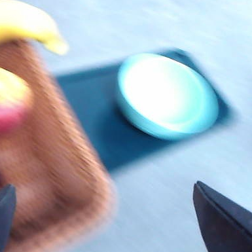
### I need the actual distance from the point at <238, 138> to the point at <85, 158>, not the on-screen one. In inches, please.
Close to 10.9 in.

### If you stretched a string from the point at <155, 204> straight to the point at <84, 121>, how long would it be? In inches, please.
5.4 in or so.

### Work out how far the point at <85, 158> is from the camera's viewpoint. In inches, please.
11.4 in.

### What distance separates the point at <238, 138> from the camera? In inches, please.
Depth: 18.5 in.

### At what distance from the camera does the point at <84, 173> appear? In inches, please.
That's 11.5 in.

### Say how far the point at <191, 45> is from the point at <84, 173>. In inches, please.
I'd say 14.5 in.

### farther from camera: the point at <191, 45> or the point at <102, 42>?
The point at <191, 45> sits farther back.

